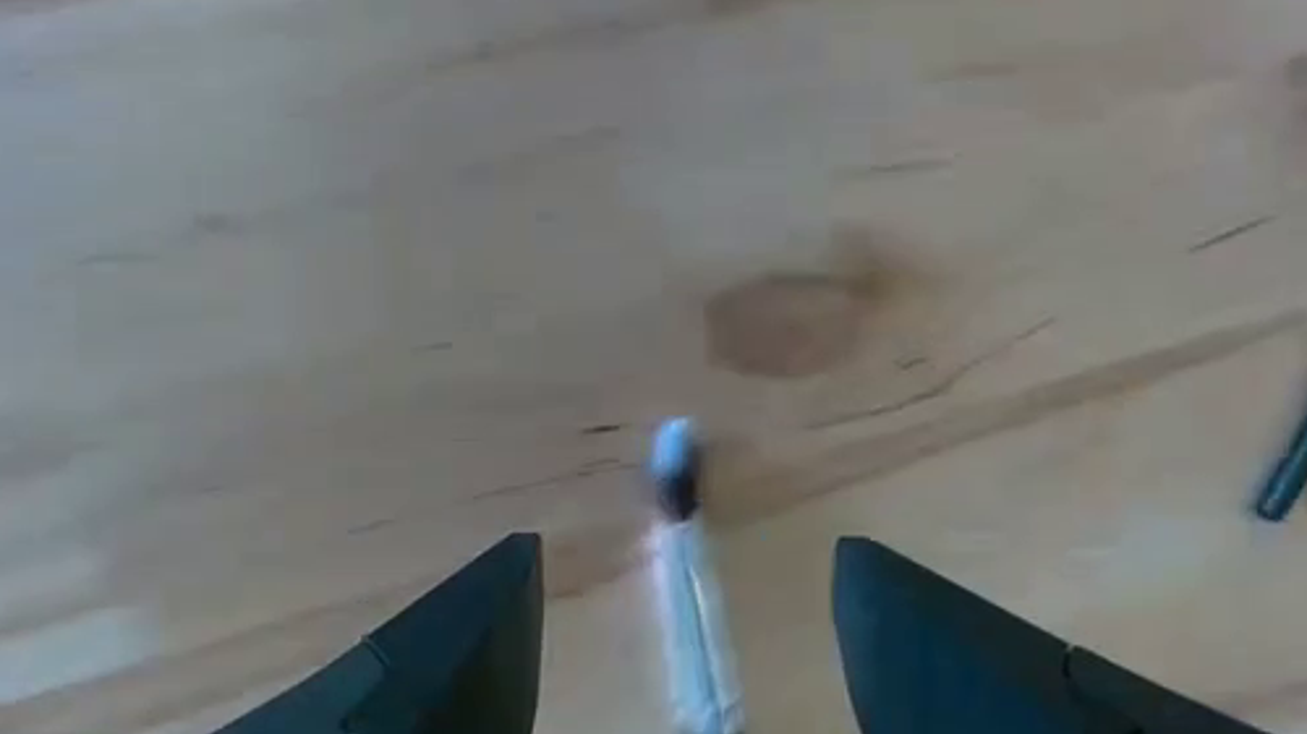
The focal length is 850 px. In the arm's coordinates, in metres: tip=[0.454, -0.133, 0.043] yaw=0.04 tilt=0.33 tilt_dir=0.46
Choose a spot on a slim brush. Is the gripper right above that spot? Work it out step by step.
Slim brush: at (688, 607)
Spot straight below the gripper: (643, 522)
Gap right in the picture ≈ 0.007 m
Gap up in the picture ≈ -0.015 m
Picture right, in the arm's axes = (cos(yaw), sin(yaw)) = (cos(0.04), sin(0.04)) = (0.999, 0.040)
Picture up, in the arm's axes = (-sin(yaw), cos(yaw)) = (-0.040, 0.999)
Move = gap right × picture right + gap up × picture up = 0.007 × (0.999, 0.040) + (-0.015) × (-0.040, 0.999) = (0.008, -0.015) m
Goal = tip + move = (0.454, -0.133) + (0.008, -0.015) = (0.462, -0.148) m
Distance to move = √(0.008² + (-0.015)²) = 0.017 m
Lined up (within 0.02 m)? 0.017 < 0.02, so yes
